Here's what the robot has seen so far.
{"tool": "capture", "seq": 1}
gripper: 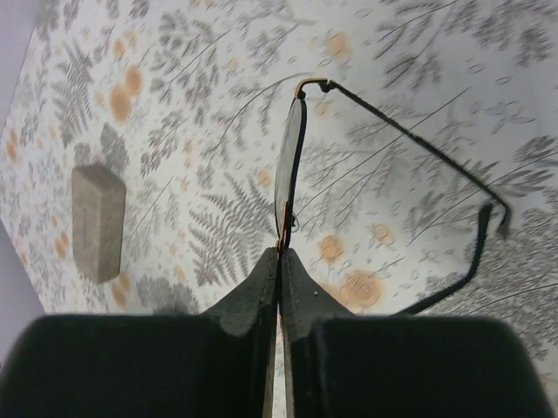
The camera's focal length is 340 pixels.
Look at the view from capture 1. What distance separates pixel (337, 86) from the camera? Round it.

23 centimeters.

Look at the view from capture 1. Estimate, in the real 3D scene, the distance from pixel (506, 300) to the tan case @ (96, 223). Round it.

43 centimeters.

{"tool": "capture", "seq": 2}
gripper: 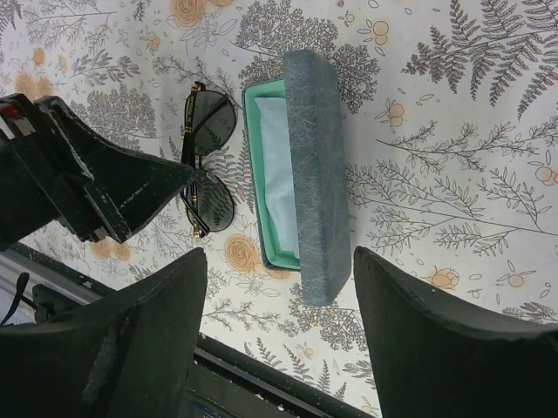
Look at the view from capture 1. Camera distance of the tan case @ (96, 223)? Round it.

42 centimeters.

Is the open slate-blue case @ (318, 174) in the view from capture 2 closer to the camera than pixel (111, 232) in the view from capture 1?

Yes.

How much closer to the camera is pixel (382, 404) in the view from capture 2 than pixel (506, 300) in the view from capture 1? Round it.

10 centimeters.

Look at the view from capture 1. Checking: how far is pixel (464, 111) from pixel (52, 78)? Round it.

51 centimeters.

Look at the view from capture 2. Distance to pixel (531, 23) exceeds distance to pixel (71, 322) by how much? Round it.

14 centimeters.

